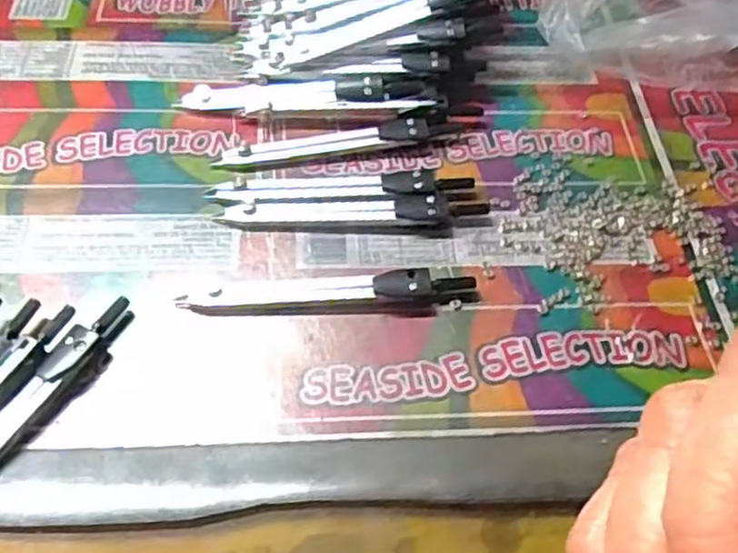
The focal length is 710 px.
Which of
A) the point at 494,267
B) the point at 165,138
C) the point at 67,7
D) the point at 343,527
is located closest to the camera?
the point at 343,527

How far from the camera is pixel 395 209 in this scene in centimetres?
30.5

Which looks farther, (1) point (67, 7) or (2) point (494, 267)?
(1) point (67, 7)

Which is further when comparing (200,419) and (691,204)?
(691,204)

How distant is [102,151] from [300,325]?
0.130 m

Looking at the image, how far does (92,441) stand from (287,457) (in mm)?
69

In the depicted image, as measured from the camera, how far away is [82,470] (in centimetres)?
23.9

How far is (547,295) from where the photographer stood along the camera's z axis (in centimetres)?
29.2

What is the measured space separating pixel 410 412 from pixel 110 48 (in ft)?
0.798

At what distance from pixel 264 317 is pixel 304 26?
0.155 meters

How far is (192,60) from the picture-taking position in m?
0.363

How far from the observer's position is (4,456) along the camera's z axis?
241 mm

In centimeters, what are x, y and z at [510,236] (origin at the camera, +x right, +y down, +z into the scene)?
(6.1, -1.8, 31.0)

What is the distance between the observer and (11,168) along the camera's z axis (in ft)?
1.039

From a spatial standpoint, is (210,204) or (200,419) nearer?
(200,419)

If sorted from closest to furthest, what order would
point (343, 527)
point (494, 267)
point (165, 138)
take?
point (343, 527) → point (494, 267) → point (165, 138)

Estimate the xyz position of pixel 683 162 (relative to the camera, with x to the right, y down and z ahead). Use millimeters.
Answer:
(150, -54, 341)

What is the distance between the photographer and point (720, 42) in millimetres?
358

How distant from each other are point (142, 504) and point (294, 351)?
0.076 meters

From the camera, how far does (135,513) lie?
23.0 centimetres

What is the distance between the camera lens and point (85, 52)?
0.360 metres

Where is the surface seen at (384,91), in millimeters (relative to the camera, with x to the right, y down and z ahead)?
(8, -88, 341)

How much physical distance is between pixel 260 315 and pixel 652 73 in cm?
24.2
